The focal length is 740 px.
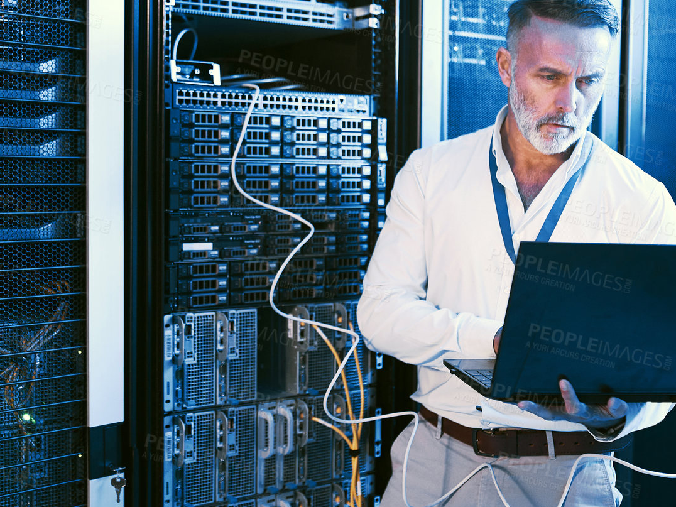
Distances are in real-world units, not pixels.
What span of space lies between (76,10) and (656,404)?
133 cm

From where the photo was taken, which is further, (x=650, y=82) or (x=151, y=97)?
(x=650, y=82)

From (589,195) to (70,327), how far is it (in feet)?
3.48

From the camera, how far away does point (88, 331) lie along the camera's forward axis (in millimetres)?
1423

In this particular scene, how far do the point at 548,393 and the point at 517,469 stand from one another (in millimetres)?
381

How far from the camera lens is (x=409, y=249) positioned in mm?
1540

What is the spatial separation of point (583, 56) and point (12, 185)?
3.69 feet

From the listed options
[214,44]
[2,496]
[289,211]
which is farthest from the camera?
[214,44]

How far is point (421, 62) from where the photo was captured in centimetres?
175

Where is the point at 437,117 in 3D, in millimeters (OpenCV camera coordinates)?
(240, -330, 1794)

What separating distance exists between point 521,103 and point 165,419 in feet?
3.19

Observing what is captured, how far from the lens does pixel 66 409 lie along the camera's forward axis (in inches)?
57.4

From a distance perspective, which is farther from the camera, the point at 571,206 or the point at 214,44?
the point at 214,44

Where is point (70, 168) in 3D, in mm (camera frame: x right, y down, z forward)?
(-526, -168, 1407)

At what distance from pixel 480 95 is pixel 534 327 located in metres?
0.94

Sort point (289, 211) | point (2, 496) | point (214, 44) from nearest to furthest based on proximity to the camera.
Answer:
point (2, 496) → point (289, 211) → point (214, 44)

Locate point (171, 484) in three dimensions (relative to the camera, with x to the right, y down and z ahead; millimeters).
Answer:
(-350, 484, 1552)

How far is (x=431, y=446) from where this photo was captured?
1546 millimetres

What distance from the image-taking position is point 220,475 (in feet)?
5.29

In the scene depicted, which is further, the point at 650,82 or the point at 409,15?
the point at 650,82

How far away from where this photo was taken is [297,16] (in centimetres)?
166

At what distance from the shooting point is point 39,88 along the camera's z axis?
1362 millimetres

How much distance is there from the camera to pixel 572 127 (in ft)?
4.77
